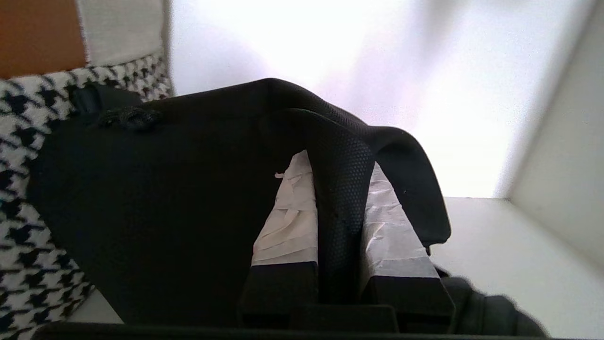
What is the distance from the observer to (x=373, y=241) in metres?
0.090

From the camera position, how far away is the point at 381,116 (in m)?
0.567

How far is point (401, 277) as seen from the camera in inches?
3.07

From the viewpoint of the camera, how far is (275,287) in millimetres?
74

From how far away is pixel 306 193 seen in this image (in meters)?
0.108

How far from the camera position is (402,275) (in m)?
0.079

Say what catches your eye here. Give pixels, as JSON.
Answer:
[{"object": "textured black strap", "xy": [342, 188]}]
